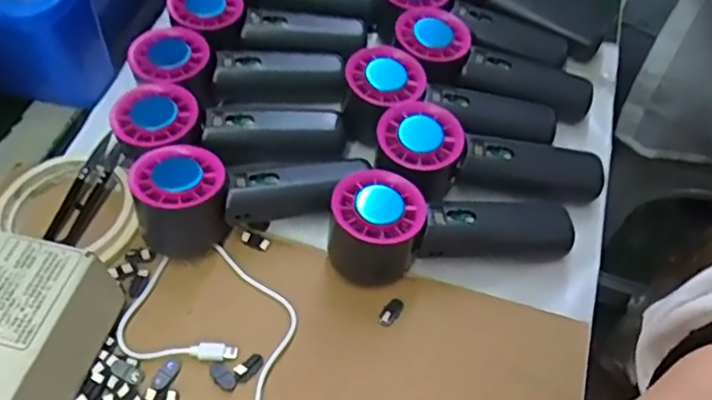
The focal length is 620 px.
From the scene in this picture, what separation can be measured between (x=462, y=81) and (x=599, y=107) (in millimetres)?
125

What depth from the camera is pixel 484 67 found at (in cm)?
46.8

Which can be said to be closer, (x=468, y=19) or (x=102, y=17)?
(x=468, y=19)

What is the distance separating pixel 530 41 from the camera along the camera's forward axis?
497 mm

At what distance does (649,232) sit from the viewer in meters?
1.25

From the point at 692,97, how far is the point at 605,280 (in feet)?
1.43

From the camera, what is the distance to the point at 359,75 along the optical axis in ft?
1.43

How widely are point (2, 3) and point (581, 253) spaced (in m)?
0.42

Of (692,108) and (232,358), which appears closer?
(232,358)

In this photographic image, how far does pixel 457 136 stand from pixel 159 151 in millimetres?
203

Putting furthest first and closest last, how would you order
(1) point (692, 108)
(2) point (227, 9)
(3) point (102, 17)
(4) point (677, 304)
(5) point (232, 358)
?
(1) point (692, 108) > (3) point (102, 17) > (2) point (227, 9) > (5) point (232, 358) > (4) point (677, 304)

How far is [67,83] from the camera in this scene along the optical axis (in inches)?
18.60

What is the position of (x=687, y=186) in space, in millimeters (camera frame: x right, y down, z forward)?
(459, -18, 859)

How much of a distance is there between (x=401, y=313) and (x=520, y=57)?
22.7cm

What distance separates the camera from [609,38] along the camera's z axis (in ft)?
1.72

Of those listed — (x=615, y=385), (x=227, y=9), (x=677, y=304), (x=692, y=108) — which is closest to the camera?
(x=677, y=304)

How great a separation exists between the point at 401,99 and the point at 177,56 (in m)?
0.17

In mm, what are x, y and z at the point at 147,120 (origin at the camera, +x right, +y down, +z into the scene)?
(-143, -54, 426)

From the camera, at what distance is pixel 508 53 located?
1.576 ft

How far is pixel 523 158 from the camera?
0.42 meters

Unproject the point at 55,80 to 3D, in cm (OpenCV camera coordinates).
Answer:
(-22.7, -9.1, 46.9)

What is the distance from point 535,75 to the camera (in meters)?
0.47

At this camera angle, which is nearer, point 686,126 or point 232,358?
point 232,358
